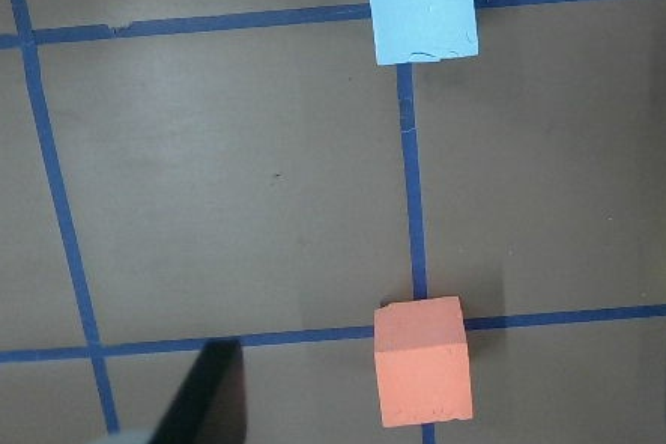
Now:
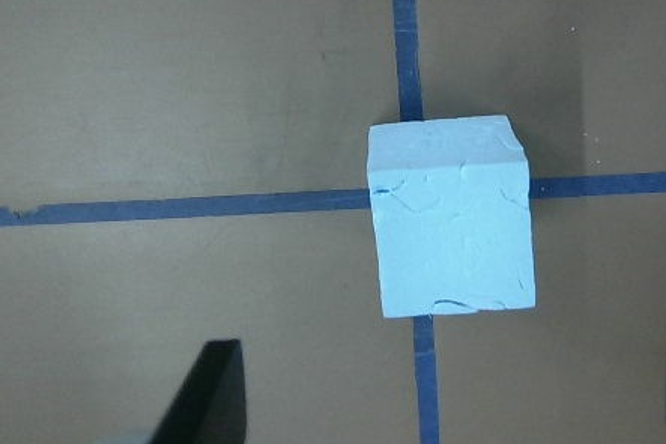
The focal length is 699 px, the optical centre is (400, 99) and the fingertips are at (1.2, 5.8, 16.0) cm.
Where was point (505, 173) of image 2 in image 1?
out of view
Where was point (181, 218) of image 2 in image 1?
[231, 29]
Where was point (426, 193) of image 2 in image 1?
out of view
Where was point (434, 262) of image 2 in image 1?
[410, 25]
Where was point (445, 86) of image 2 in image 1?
out of view
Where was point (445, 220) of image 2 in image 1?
out of view
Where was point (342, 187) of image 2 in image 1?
[347, 2]
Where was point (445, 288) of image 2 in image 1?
[418, 43]
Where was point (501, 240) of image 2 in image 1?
[454, 6]
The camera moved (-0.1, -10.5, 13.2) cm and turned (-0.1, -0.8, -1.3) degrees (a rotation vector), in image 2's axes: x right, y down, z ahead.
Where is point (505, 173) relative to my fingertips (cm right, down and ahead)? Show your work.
Match in image 1: out of view, so can't triangulate
Depth ~ 25.7 cm
Right of the camera = (x - centre x) * depth / focal length = (505 - 400) * 25.7 / 699 = 3.9 cm
Down from the camera = (y - centre y) * depth / focal length = (173 - 99) * 25.7 / 699 = 2.7 cm
Offset = (right, down, depth) - fingertips = (3.9, 2.7, 25.7) - (1.2, 5.8, 16.0) = (2.7, -3.1, 9.7) cm
Between the fingers? no
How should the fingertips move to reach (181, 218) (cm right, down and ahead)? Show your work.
Match in image 1: (231, 29)
Lens distortion: small
Corrected for the turn = (231, 29) rotated by (0.1, 0.8, 1.3) degrees = (243, 24)
Parallax in y = 24 - 218 = -194 px
Pixels from centre = 24 - 99 = -75 px
Depth = (focal length * move down - pixels from centre * move ahead) / parallax = (699 * (-10.5) - (-75) * 13.2) / (-194) = (-7339.5 - (-990)) / (-194) = -6349.5 / (-194) = 32.7 cm
Right of the camera = (x - centre x) * depth / focal length = (181 - 400) * 32.7 / 699 = -10.2 cm
Down from the camera = (y - centre y) * depth / focal length = (218 - 99) * 32.7 / 699 = 5.6 cm
Offset = (right, down, depth) - fingertips = (-10.2, 5.6, 32.7) - (1.2, 5.8, 16.0) = (-11.4, -0.2, 16.7) cm
Between the fingers? no
